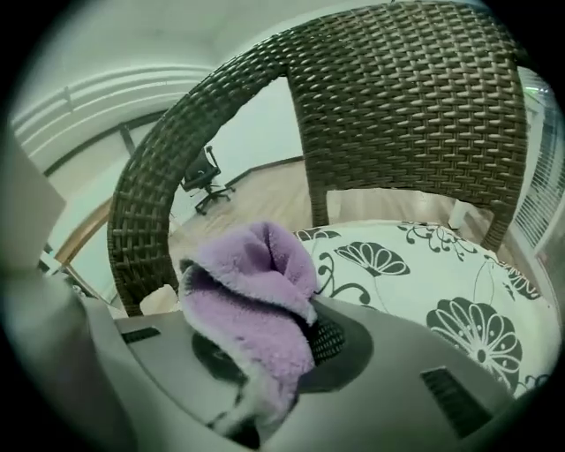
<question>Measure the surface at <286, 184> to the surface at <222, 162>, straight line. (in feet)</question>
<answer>5.2 feet</answer>
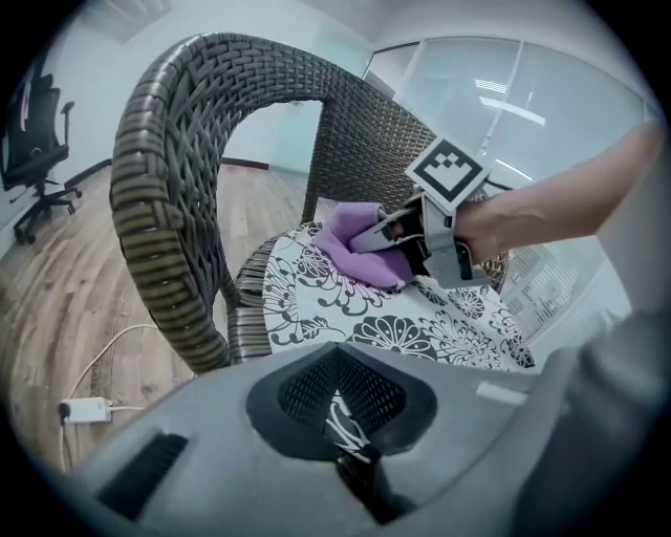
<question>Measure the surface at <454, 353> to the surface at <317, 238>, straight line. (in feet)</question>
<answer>0.7 feet</answer>
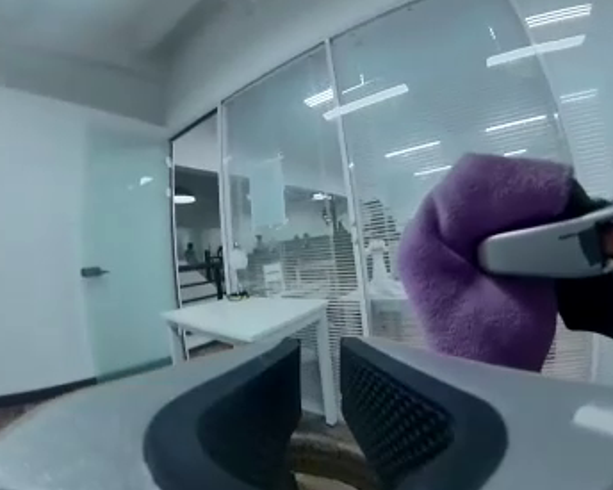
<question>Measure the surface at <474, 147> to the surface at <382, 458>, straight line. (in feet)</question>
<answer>4.4 feet</answer>
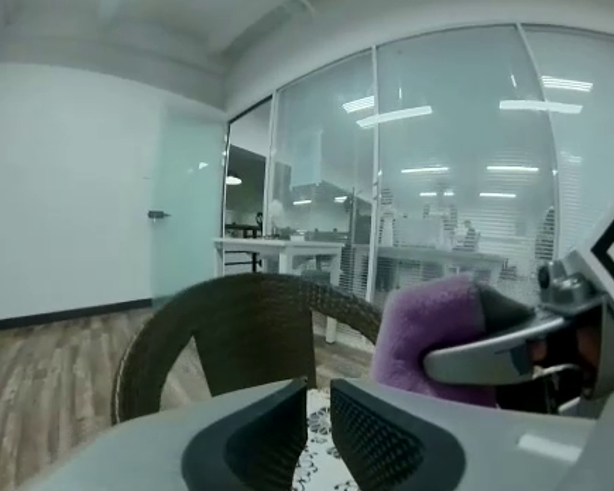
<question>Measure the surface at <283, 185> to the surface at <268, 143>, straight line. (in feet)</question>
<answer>1.6 feet</answer>
